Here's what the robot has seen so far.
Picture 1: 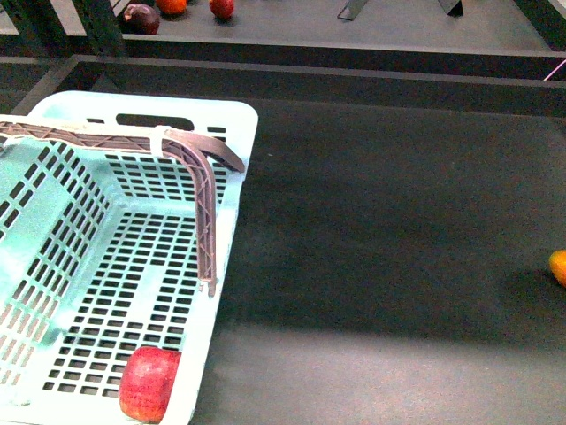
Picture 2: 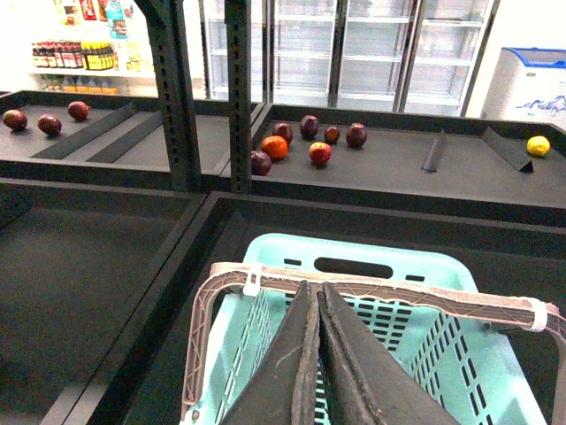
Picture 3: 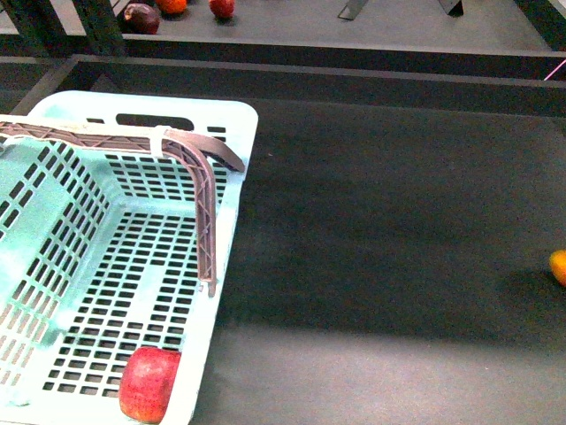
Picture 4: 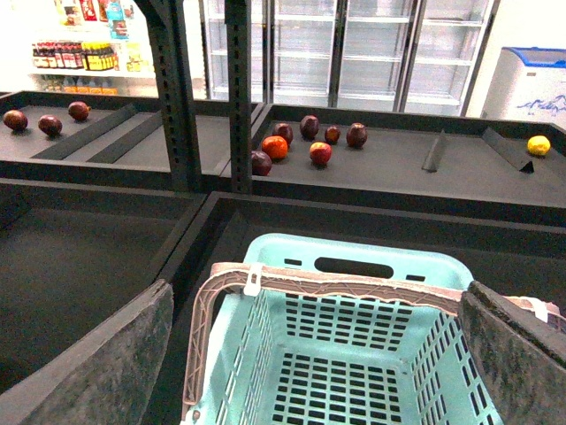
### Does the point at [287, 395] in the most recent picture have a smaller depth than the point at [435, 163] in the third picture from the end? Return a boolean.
True

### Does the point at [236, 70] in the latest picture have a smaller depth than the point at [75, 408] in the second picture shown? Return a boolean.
False

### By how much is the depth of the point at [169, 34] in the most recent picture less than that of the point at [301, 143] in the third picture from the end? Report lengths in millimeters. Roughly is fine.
727

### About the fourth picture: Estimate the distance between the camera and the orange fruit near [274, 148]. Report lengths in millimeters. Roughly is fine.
1225

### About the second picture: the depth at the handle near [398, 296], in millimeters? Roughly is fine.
252

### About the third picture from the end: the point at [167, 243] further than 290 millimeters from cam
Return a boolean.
True

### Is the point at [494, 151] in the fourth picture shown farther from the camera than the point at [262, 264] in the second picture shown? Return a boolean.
True

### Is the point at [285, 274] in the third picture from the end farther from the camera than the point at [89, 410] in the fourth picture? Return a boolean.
True

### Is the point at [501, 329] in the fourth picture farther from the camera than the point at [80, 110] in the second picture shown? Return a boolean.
False

